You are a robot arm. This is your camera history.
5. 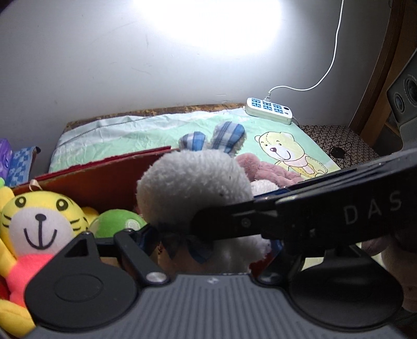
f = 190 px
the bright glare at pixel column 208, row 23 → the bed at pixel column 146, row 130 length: 0.38 metres
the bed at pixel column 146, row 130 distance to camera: 0.48 metres
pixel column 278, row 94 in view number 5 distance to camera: 0.78 metres
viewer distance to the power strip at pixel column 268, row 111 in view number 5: 0.63 metres
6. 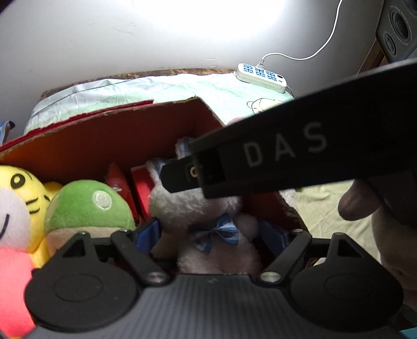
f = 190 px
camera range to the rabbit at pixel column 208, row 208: 0.14 metres
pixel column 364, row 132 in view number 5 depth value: 1.20 metres
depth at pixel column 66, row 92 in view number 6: 0.34 metres
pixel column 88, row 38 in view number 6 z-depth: 0.33 metres
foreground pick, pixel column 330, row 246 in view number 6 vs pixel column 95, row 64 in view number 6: Pixel column 330, row 246 in view number 6
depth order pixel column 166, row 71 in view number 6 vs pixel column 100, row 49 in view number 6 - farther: Pixel column 166, row 71 in view number 6
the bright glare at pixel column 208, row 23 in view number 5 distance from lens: 0.46 metres
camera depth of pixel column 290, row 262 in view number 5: 0.07 metres
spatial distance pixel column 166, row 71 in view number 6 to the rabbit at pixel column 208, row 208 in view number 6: 0.52 metres
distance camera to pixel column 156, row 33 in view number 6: 0.42 metres
